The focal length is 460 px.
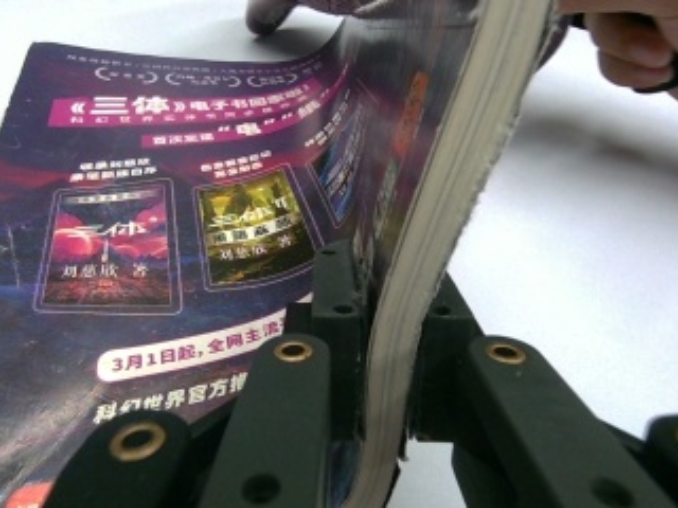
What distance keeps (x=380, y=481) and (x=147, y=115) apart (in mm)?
198

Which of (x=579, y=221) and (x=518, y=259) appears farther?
(x=579, y=221)

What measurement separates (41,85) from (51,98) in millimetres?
13

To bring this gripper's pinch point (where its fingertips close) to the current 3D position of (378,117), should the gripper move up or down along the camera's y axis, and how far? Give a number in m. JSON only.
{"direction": "up", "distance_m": 0.039}

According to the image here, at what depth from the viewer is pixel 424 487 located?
0.381 ft

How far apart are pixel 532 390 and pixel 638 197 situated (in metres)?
0.213

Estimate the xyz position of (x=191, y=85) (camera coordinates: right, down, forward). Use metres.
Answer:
(-0.080, -0.091, 0.246)

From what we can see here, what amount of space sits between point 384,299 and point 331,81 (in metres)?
0.204

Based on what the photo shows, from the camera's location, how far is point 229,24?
0.336 metres

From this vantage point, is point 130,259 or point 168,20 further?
point 168,20

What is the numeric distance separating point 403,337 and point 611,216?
186 mm

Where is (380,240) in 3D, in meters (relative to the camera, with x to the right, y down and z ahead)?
(0.007, -0.002, 0.083)

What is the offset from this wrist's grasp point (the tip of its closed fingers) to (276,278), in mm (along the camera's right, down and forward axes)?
(-28, 1, 41)

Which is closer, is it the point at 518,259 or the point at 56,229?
the point at 56,229

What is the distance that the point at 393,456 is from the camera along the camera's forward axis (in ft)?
0.260

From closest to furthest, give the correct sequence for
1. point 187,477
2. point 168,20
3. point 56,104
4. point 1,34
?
point 187,477 → point 56,104 → point 1,34 → point 168,20

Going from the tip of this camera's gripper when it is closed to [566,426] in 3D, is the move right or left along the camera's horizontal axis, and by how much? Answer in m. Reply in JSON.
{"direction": "right", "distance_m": 0.021}

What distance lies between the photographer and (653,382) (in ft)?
0.493

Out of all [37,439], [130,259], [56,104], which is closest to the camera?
[37,439]

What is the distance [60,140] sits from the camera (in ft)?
0.625

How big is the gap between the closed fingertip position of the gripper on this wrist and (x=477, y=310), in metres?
0.065

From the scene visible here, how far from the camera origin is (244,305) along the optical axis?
144 millimetres

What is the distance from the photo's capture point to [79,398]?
118 millimetres

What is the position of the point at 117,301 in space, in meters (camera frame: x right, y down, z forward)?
(-0.068, 0.015, 0.139)

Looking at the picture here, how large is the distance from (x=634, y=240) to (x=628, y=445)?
0.570 ft

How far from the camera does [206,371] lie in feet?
0.416

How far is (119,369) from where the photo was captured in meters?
0.125
